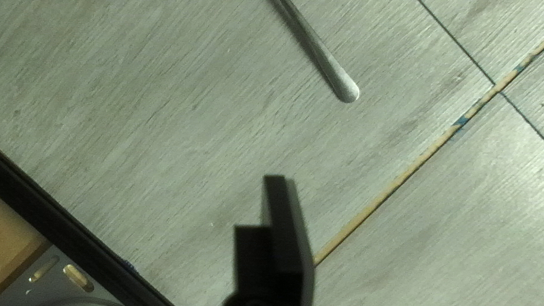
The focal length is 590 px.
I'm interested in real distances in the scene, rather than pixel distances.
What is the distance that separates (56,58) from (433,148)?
0.289 m

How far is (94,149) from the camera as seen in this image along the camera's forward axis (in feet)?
1.433

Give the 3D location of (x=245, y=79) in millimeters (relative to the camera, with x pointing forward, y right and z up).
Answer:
(439, -20, 53)

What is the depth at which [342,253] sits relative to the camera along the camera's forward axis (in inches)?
18.47

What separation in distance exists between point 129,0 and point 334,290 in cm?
27.1

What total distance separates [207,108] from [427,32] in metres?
0.168

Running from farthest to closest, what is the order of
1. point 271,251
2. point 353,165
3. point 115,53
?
point 353,165 → point 115,53 → point 271,251

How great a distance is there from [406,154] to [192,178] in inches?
6.45

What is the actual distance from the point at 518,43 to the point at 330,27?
138 mm

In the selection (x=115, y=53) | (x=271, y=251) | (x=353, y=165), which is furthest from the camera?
(x=353, y=165)

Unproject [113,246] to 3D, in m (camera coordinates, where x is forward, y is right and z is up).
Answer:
(0.451, -0.125, -0.073)

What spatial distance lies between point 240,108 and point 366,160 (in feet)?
0.340

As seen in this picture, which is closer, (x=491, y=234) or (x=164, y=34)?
(x=164, y=34)

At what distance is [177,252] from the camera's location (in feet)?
1.499

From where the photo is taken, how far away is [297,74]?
442mm

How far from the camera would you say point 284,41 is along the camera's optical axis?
17.21 inches

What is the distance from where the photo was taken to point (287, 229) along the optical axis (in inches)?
4.77

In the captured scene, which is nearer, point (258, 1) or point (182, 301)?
point (258, 1)

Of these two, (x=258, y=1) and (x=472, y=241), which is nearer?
(x=258, y=1)

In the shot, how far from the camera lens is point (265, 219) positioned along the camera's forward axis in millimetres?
135

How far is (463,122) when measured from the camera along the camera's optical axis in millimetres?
462

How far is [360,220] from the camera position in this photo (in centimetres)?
46.7

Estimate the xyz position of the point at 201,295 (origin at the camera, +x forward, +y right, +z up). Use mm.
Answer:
(465, -57, -114)
